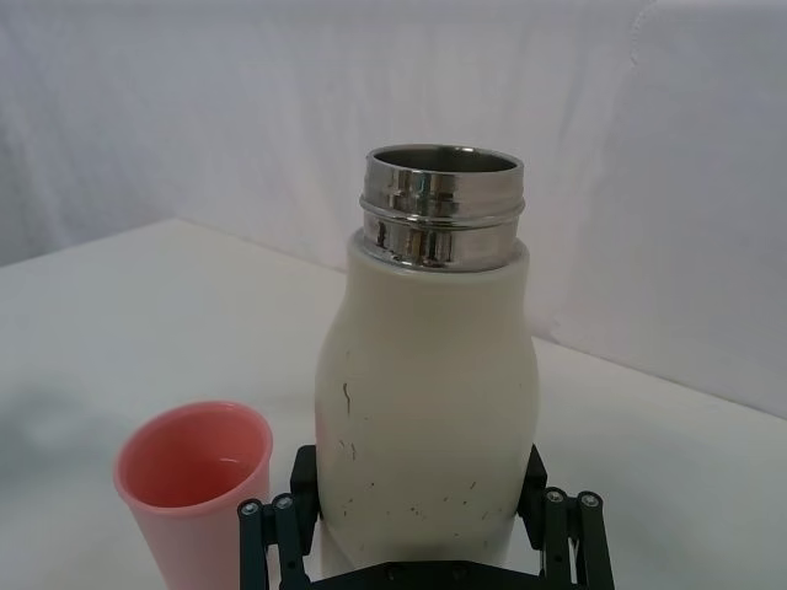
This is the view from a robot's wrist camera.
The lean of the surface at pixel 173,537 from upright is 7 deg.
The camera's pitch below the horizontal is 27 deg.
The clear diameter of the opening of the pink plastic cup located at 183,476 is 6 cm.
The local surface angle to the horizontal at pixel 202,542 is 83 deg.
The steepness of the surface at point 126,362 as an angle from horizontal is 0 deg.
